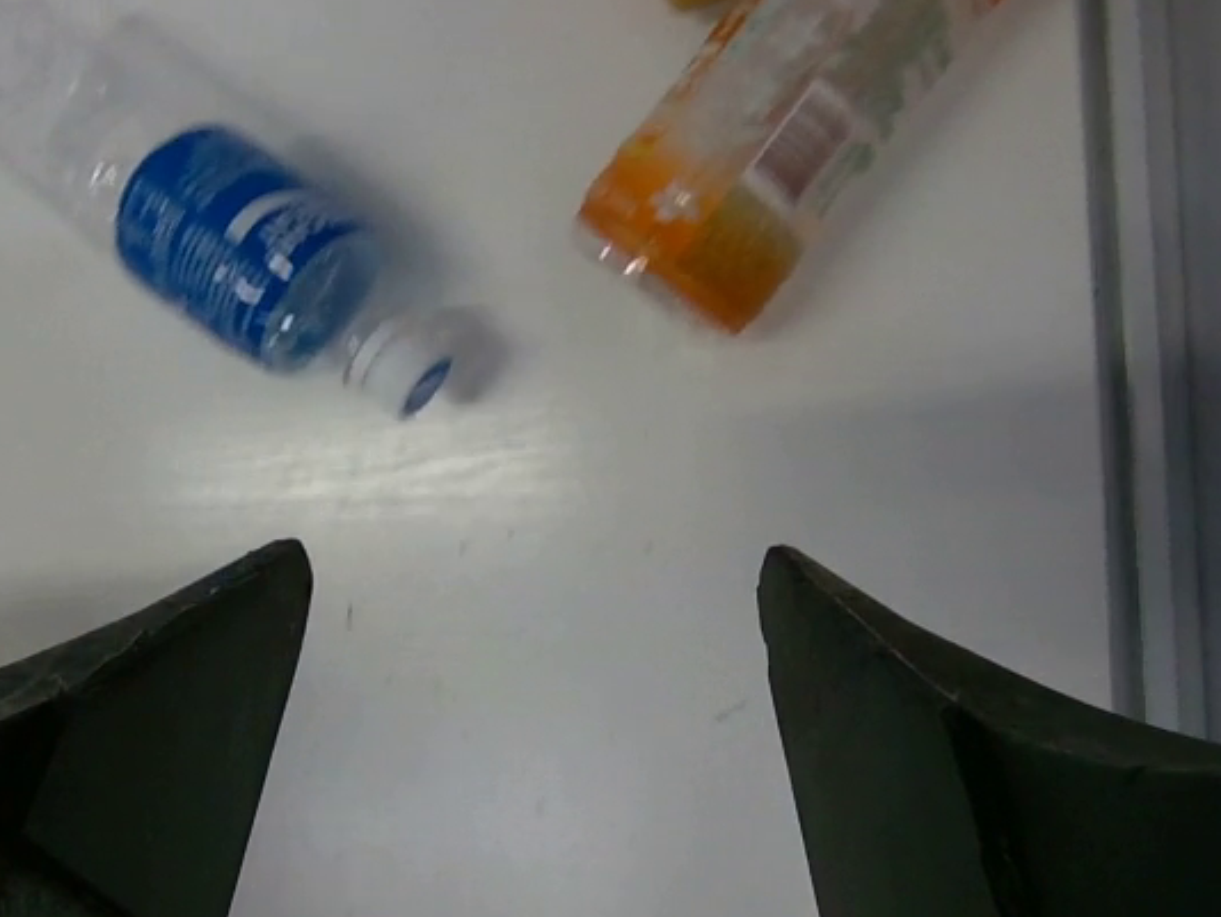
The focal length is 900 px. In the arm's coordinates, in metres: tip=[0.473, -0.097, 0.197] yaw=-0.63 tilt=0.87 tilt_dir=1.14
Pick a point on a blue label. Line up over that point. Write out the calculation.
Blue label: at (220, 227)
Spot straight below the gripper: (661, 496)
Offset right in the image ≈ -0.131 m
Offset up in the image ≈ 0.086 m
Image right, in the arm's axes = (cos(yaw), sin(yaw)) = (cos(-0.63), sin(-0.63)) = (0.808, -0.589)
Image up, in the arm's axes = (-sin(yaw), cos(yaw)) = (0.589, 0.808)
Move = offset right · image right + offset up · image up = -0.131 · (0.808, -0.589) + 0.086 · (0.589, 0.808) = (-0.055, 0.147) m
New position = tip + move = (0.473, -0.097) + (-0.055, 0.147) = (0.418, 0.050) m
Length of the move = √((-0.055)² + 0.147²) = 0.157 m
Lined up before the move (within 0.02 m)? 0.157 ≥ 0.02, so no
